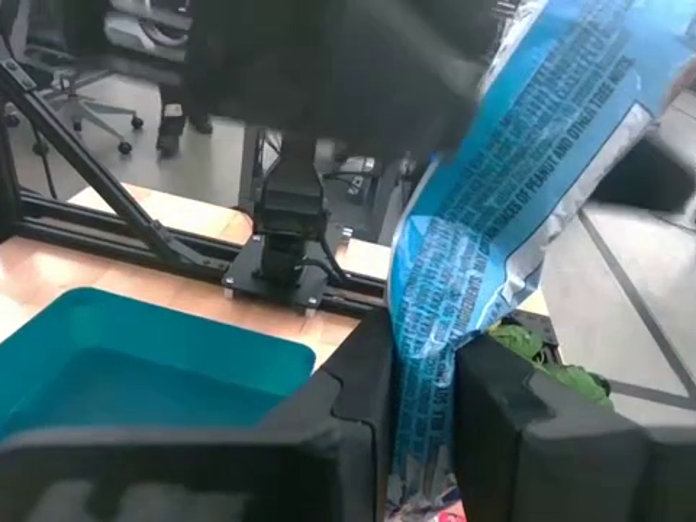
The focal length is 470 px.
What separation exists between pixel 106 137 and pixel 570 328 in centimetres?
263.1

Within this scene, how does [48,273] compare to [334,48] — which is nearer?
[334,48]

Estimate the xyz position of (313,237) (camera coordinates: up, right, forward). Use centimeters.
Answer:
(2.9, -4.0, 57.1)

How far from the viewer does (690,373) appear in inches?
79.32

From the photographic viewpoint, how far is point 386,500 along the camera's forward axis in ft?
0.30

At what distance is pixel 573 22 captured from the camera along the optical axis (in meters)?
0.08

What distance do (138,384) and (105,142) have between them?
2.50m

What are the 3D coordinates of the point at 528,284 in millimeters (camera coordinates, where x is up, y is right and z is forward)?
(-5, 35, 90)

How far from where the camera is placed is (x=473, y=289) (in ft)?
0.28

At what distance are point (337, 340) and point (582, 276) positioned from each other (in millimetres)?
2378

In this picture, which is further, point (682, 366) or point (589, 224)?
point (589, 224)

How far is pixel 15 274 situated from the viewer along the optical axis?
57.5 centimetres

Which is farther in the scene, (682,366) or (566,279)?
(566,279)

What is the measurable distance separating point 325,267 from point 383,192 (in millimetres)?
1306

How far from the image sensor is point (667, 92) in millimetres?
82

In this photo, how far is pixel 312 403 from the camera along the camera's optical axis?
63 millimetres

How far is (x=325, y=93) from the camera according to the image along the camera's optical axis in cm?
10.2

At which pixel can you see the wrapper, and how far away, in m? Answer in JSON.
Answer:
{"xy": [557, 103], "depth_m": 0.083}
